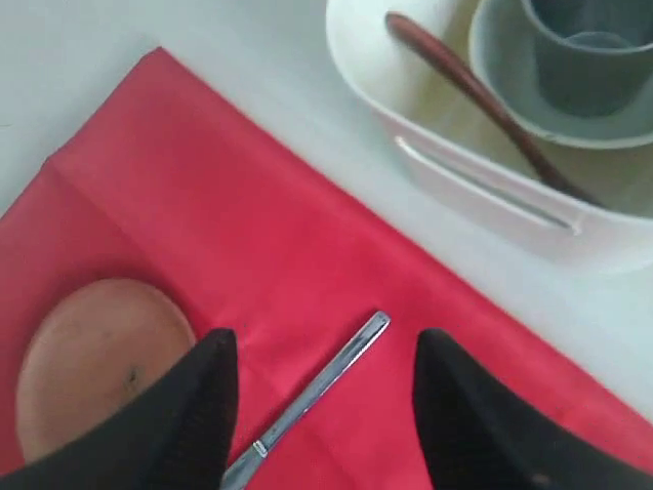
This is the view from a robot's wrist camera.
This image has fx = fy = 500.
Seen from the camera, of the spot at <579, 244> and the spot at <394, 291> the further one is the spot at <394, 291>.
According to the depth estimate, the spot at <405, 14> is two hundred fifty-three millimetres from the camera.
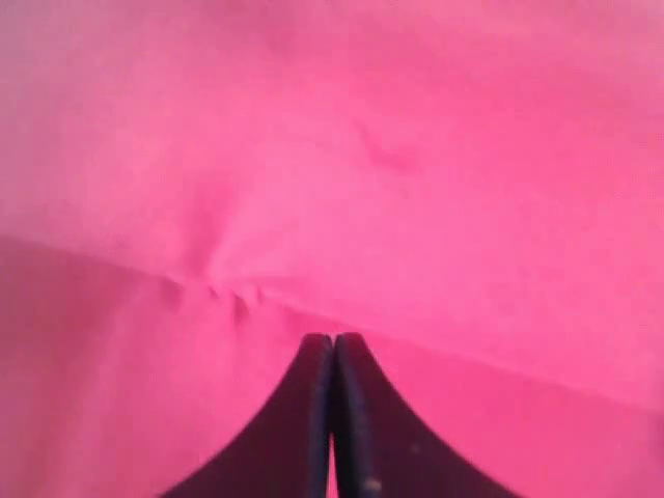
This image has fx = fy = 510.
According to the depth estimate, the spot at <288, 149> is one hundred eighty-four millimetres from the camera.
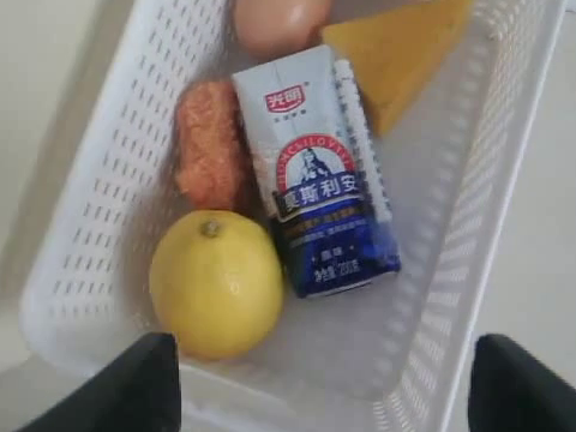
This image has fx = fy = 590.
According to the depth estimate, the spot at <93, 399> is ninety-one millimetres from the camera.
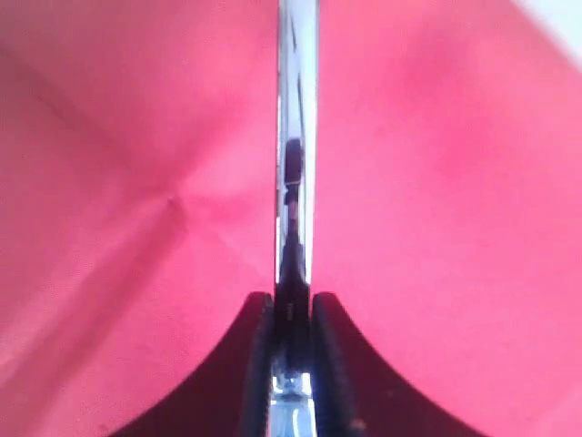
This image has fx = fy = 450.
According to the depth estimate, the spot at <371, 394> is seventy-two millimetres from the camera.
